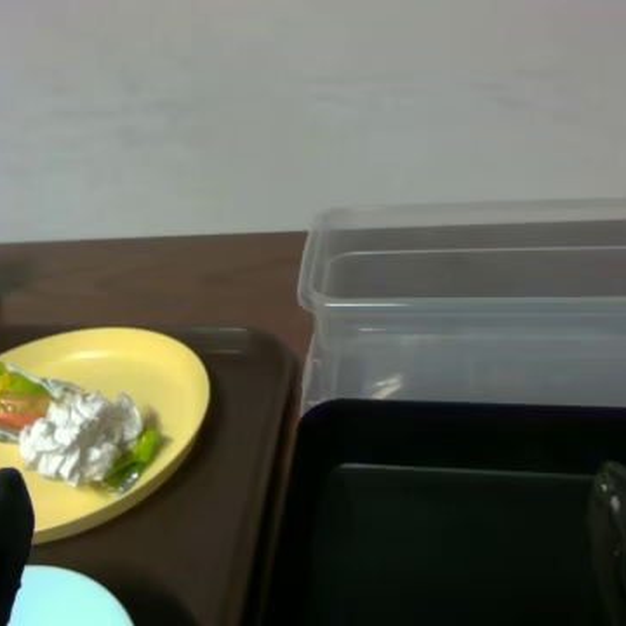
[INFO] required lateral move for the yellow plate at (x=134, y=362): left
